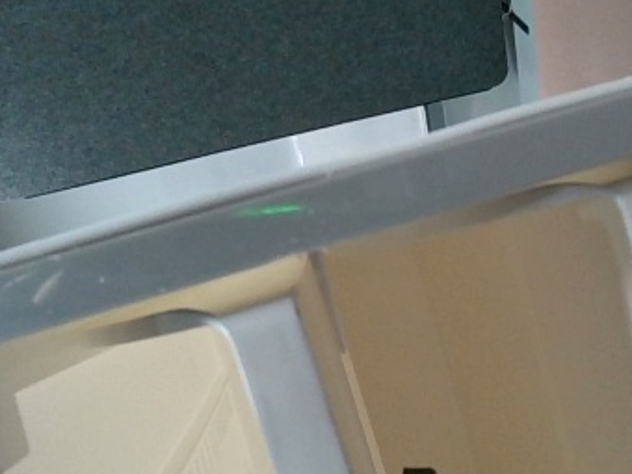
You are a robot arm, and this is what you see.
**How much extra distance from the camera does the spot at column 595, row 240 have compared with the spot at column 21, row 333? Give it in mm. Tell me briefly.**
28 mm, approximately.

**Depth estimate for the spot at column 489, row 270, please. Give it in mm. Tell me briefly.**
Roughly 217 mm.

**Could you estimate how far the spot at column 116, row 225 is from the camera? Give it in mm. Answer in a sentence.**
The spot at column 116, row 225 sits about 113 mm away.

